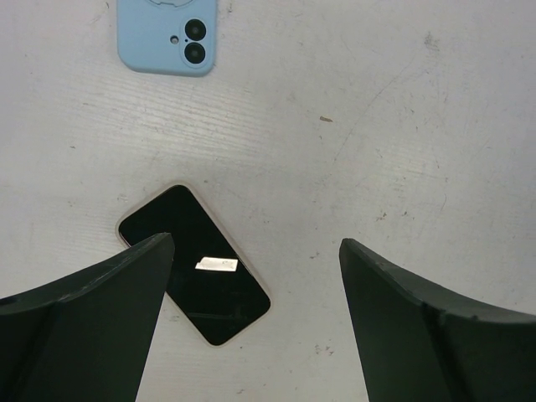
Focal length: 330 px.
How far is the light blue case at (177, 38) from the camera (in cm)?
25.6
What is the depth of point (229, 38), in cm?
27.7
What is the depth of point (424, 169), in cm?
33.3
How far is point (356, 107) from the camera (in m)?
0.308
